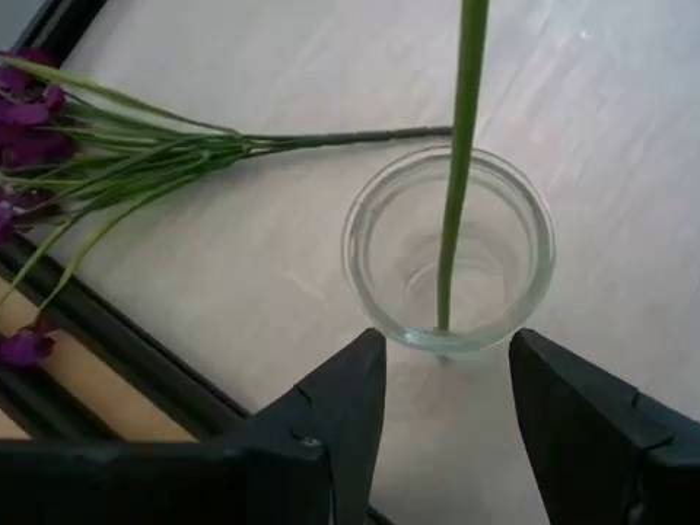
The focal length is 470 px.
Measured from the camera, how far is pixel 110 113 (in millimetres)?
281

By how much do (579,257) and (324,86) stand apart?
17.5cm

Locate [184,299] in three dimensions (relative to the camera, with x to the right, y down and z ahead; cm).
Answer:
(-9.5, 2.2, 28.2)

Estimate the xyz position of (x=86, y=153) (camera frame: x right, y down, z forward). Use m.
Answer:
(-0.154, -0.064, 0.290)

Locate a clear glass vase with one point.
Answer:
[505,185]

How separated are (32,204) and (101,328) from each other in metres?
0.080

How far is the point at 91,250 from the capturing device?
0.991ft

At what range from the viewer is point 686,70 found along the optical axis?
0.233 metres

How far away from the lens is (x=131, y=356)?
0.899 ft

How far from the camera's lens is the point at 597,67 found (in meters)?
0.245

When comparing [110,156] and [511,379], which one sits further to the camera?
[110,156]

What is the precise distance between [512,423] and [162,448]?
8.66 inches

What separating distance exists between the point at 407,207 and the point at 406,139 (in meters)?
0.040

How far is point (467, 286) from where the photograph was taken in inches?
9.51

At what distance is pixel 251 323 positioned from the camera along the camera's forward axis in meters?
0.269

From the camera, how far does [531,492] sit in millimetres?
217

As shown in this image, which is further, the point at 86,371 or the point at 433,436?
the point at 86,371

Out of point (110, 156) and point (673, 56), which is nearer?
point (673, 56)
